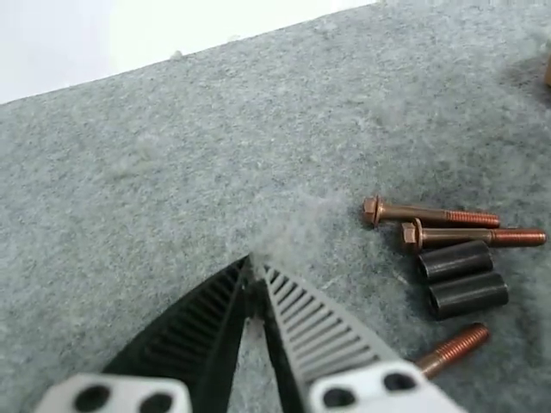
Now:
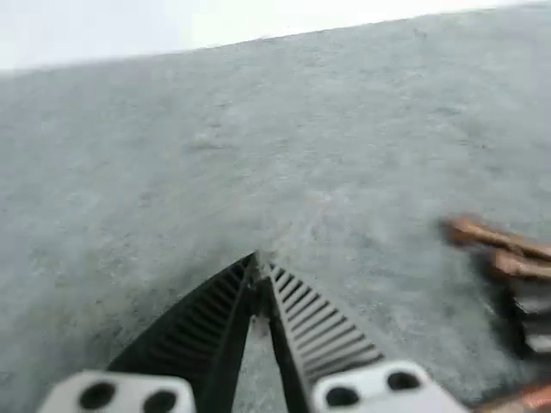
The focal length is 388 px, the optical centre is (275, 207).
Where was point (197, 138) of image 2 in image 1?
[117, 168]
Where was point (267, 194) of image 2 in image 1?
[192, 212]
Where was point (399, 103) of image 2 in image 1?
[308, 102]
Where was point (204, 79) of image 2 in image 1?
[118, 107]
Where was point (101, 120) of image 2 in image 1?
[16, 166]
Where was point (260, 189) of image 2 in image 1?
[184, 208]
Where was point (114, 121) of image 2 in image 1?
[30, 165]
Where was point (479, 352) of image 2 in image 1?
[399, 322]
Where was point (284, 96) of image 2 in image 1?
[199, 112]
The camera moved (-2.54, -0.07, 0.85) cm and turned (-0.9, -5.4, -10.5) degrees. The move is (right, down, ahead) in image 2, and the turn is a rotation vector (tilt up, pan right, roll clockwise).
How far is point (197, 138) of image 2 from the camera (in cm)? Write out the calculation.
Same point in image 1: (117, 168)
Lens distortion: small
Corrected for the turn = (117, 168) rotated by (0.9, 5.4, 10.5) degrees = (168, 139)
Disparity in x = 168 - 197 = -29 px
Pixels from centre = 168 - 275 = -107 px
Depth = (focal length · move right - pixels from centre · move ahead) / disparity = (388 · (-2.54) - (-107) · 0.85) / (-29) = (-985.52 - (-90.95)) / (-29) = -894.57 / (-29) = 30.8 cm
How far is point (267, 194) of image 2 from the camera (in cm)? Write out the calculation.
Same point in image 1: (192, 212)
Lens distortion: small
Corrected for the turn = (192, 212) rotated by (0.9, 5.4, 10.5) degrees = (230, 194)
Disparity in x = 230 - 267 = -37 px
Pixels from centre = 230 - 275 = -45 px
Depth = (focal length · move right - pixels from centre · move ahead) / disparity = (388 · (-2.54) - (-45) · 0.85) / (-37) = (-985.52 - (-38.25)) / (-37) = -947.27 / (-37) = 25.6 cm
